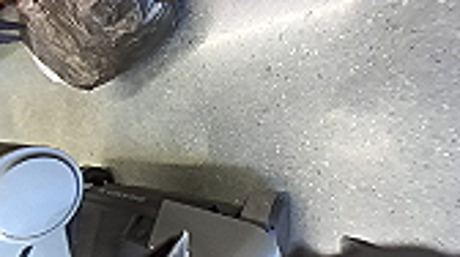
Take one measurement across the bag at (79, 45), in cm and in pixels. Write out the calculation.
Physical size ≈ 27.9 cm
Endpoints: (28, 45), (154, 45)
Size in the image = 154 − 28 = 126 px
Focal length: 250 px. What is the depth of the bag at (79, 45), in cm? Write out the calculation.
Depth = focal length × physical size / size in the image = 250 × 27.9 / 126 = 55.4 cm
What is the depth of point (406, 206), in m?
0.432
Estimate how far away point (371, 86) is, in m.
0.431
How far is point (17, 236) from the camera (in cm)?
31.6
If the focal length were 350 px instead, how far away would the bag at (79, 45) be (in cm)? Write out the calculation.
Depth = focal length × physical size / size in the image = 350 × 27.9 / 126 = 77.5 cm
